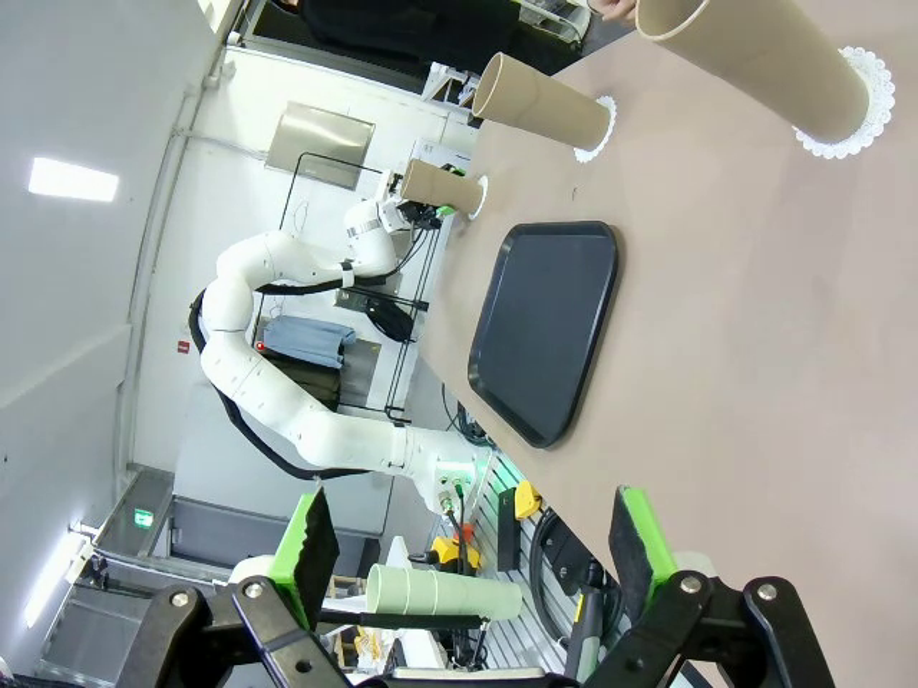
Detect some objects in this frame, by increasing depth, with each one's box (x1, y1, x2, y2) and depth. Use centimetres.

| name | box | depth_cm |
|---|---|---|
| brown cardboard tube | [637, 0, 869, 143] | 21.6 |
| brown cardboard tube | [472, 53, 610, 150] | 53.9 |
| black plastic tray | [468, 221, 618, 447] | 65.8 |
| light green cup stack | [367, 565, 524, 621] | 73.8 |
| brown cardboard tube | [400, 159, 483, 215] | 99.6 |
| blue cloth | [264, 315, 356, 368] | 415.2 |

